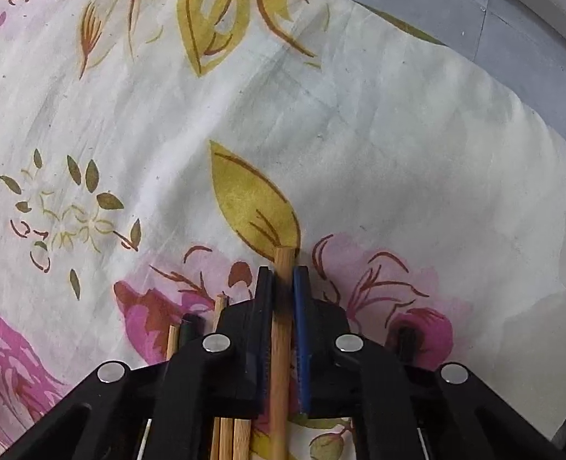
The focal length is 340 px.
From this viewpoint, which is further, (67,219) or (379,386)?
(67,219)

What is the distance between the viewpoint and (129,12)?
11.8 centimetres

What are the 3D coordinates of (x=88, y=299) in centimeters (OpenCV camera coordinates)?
(-8.6, 3.3, 13.1)

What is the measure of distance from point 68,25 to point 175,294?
13.9 cm

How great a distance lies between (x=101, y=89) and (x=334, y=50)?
0.329 feet

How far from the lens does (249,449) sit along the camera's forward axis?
0.444 feet

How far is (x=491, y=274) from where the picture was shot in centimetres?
12.8

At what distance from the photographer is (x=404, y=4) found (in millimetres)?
418

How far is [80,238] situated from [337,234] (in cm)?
10.8

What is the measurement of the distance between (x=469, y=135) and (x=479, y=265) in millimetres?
56

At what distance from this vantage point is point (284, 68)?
0.120 meters

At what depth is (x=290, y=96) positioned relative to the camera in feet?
0.398

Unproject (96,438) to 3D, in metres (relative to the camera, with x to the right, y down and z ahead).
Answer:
(-0.035, 0.041, 0.048)

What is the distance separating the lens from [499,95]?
0.122m

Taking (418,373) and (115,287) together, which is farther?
(115,287)

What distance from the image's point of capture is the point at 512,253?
0.416ft

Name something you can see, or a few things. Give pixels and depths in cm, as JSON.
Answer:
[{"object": "floral cloth", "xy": [341, 123], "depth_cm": 12.2}, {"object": "single wooden chopstick", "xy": [280, 386], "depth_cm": 13.1}]
